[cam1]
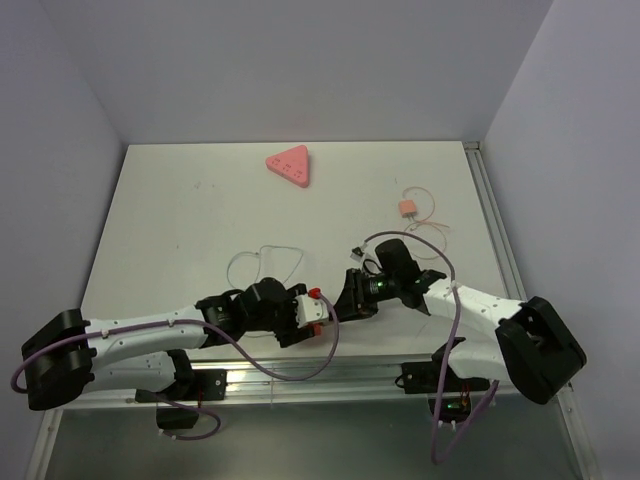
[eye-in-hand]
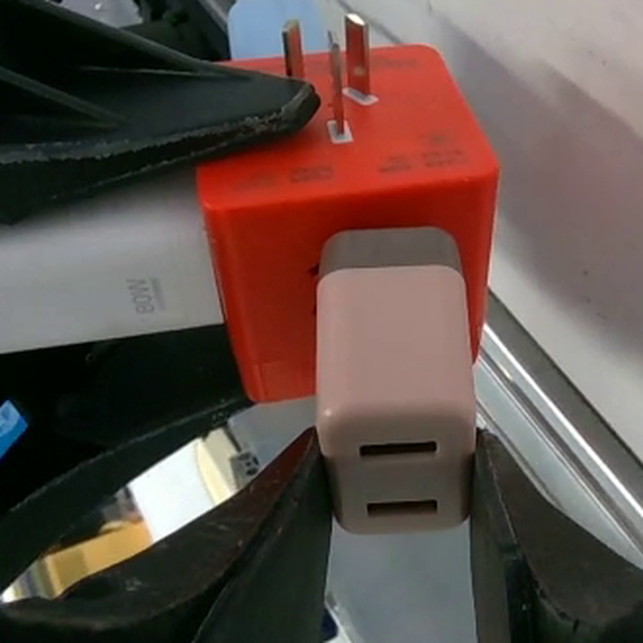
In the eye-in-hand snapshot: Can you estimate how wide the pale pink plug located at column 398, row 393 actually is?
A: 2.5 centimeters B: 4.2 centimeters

A

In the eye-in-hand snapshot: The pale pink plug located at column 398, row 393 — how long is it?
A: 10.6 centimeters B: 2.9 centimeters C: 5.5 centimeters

C

